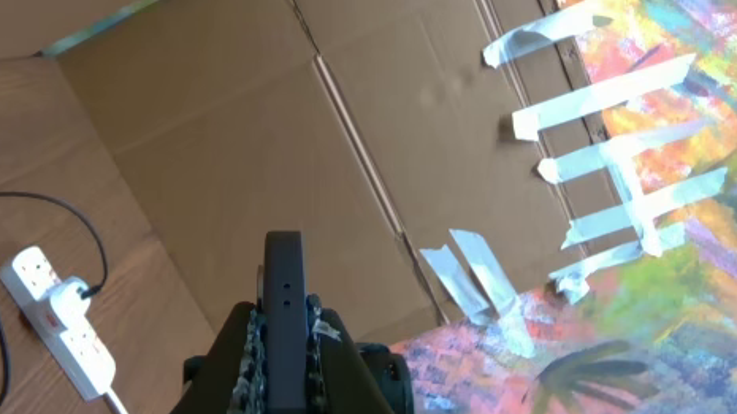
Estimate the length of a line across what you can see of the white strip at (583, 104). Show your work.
Physical size: about 31.9 cm
Edges: (514, 129), (688, 68)
Apparent size = sqrt((688 - 514)^2 + (129 - 68)^2) = 184 px
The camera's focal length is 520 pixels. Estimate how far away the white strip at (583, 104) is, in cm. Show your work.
Distance = focal length * physical size / apparent size = 520 * 31.9 / 184 = 90.2 cm
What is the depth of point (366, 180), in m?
0.975
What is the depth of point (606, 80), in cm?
91.6
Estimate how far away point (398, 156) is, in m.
0.962
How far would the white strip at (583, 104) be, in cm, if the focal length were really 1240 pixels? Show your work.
Distance = focal length * physical size / apparent size = 1240 * 31.9 / 184 = 215.0 cm
